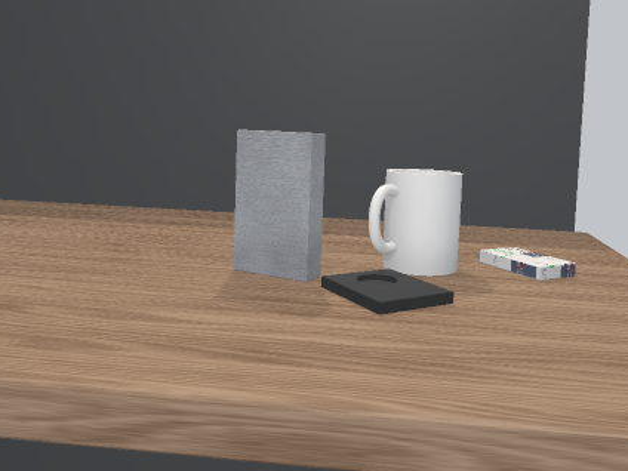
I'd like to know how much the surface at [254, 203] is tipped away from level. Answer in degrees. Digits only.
90
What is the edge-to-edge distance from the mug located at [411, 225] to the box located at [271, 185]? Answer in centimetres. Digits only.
4
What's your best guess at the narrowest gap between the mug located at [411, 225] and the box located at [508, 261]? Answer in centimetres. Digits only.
4
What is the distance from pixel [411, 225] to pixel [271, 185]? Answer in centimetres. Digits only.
13
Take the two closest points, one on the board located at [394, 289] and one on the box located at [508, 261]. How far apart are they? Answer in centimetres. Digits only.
12
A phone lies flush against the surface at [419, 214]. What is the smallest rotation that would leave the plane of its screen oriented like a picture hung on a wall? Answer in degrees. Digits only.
0
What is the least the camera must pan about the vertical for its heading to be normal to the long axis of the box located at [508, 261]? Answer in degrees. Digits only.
64
